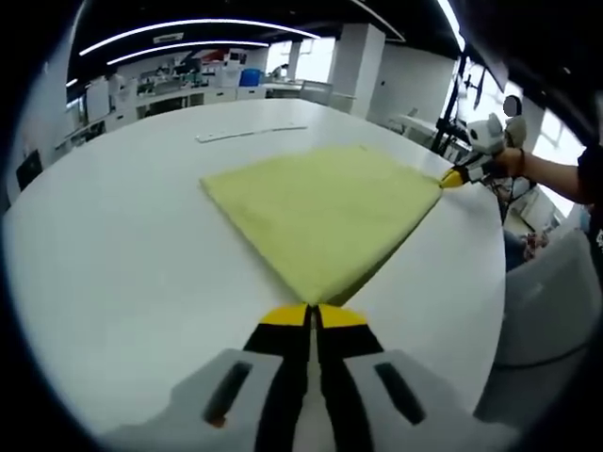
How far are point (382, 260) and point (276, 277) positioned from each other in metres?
0.100

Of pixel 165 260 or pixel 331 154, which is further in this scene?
pixel 331 154

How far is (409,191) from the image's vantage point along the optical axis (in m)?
0.303

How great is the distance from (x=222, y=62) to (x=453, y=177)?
6.174 meters

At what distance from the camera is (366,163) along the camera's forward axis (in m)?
0.361

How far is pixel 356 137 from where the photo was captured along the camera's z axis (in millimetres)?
532

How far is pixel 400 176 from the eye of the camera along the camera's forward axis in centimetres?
34.9

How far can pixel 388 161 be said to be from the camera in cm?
39.9

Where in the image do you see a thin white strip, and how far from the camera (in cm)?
(251, 134), 42.7 cm

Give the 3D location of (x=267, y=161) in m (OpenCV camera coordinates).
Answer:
(-0.071, -0.101, 0.309)

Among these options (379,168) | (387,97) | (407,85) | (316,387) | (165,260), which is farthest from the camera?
(387,97)

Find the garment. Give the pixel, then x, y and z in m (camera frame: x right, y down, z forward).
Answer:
(320, 212), at (0.011, -0.012, 0.218)

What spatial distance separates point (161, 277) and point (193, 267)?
32mm

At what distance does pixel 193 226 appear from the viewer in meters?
0.182

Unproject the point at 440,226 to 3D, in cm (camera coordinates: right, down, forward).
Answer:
(19.5, 0.4, 25.5)

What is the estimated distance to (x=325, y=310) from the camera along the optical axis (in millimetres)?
107

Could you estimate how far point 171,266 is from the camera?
14.2 cm

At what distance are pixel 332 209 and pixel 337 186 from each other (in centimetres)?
5.7

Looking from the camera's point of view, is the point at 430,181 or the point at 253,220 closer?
the point at 253,220

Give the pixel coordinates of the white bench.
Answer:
(122, 273)
